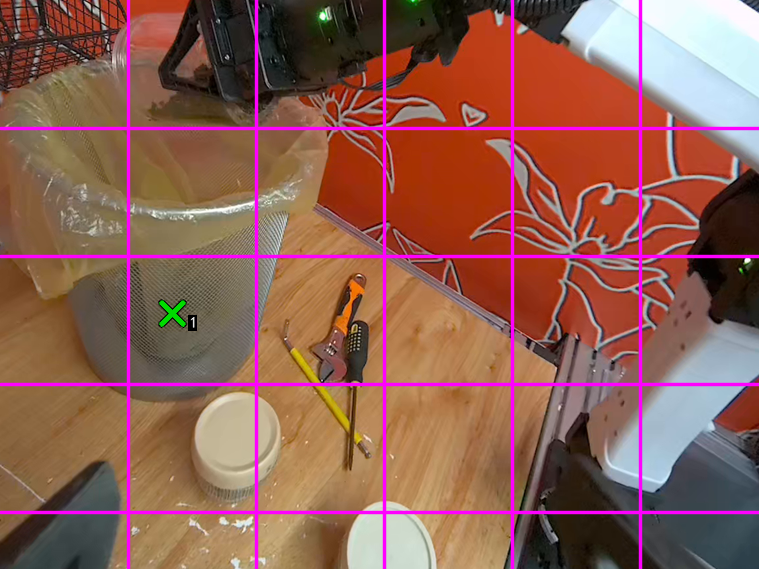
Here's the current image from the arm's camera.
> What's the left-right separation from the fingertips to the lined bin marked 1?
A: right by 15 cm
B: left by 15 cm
B: left by 15 cm
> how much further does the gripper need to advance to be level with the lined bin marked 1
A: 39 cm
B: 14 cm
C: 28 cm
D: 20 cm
C: 28 cm
